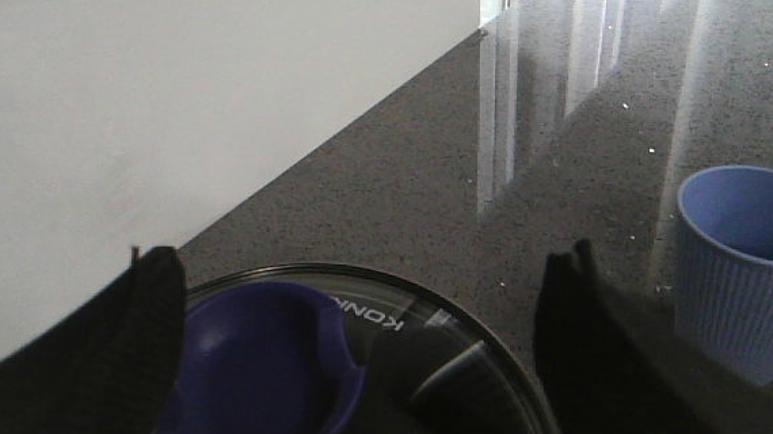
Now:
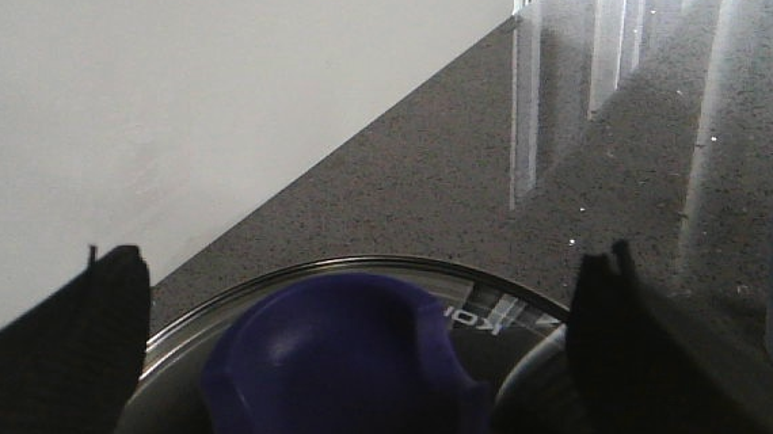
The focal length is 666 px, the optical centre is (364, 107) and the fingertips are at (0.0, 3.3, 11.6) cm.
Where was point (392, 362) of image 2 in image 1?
[297, 353]
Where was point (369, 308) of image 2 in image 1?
[282, 310]
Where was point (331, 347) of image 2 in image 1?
[250, 341]
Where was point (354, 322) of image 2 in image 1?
[271, 321]
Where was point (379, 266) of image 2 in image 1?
[312, 272]
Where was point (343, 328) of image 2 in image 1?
[262, 326]
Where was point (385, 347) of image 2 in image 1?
[293, 341]
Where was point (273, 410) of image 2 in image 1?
[199, 390]
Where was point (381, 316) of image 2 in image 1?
[293, 316]
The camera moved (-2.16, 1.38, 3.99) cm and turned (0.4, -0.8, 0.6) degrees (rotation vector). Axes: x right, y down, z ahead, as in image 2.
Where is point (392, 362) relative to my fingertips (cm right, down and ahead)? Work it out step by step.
Same point in image 1: (297, 353)
Lens distortion: small
Corrected for the turn = (297, 353) rotated by (-0.4, 0.8, -0.6) degrees = (309, 359)
Disparity in x = 309 - 392 = -83 px
Pixels from centre = 309 - 364 = -55 px
Depth = (focal length · move right - pixels from centre · move ahead) / disparity = (666 · (-2.16) - (-55) · 3.99) / (-83) = (-1438.56 - (-219.45)) / (-83) = -1219.11 / (-83) = 14.7 cm
Right of the camera = (x - centre x) · depth / focal length = (392 - 364) · 14.7 / 666 = 0.6 cm
Down from the camera = (y - centre y) · depth / focal length = (362 - 107) · 14.7 / 666 = 5.6 cm
Offset = (right, down, depth) - fingertips = (0.6, 5.6, 14.7) - (0.0, 3.3, 11.6) = (0.6, 2.3, 3.1) cm
Would closing now pinch that exact spot? no
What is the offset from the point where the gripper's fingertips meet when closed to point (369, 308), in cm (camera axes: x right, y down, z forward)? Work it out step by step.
Same point in image 1: (282, 310)
Lens distortion: small
Corrected for the turn = (282, 310) rotated by (-0.4, 0.8, -0.6) degrees = (293, 316)
Disparity in x = 293 - 369 = -76 px
Pixels from centre = 293 - 364 = -71 px
Depth = (focal length · move right - pixels from centre · move ahead) / disparity = (666 · (-2.16) - (-71) · 3.99) / (-76) = (-1438.56 - (-283.29)) / (-76) = -1155.27 / (-76) = 15.2 cm
Right of the camera = (x - centre x) · depth / focal length = (369 - 364) · 15.2 / 666 = 0.1 cm
Down from the camera = (y - centre y) · depth / focal length = (308 - 107) · 15.2 / 666 = 4.6 cm
Offset = (right, down, depth) - fingertips = (0.1, 4.6, 15.2) - (0.0, 3.3, 11.6) = (0.1, 1.3, 3.6) cm
Would closing now pinch that exact spot? no
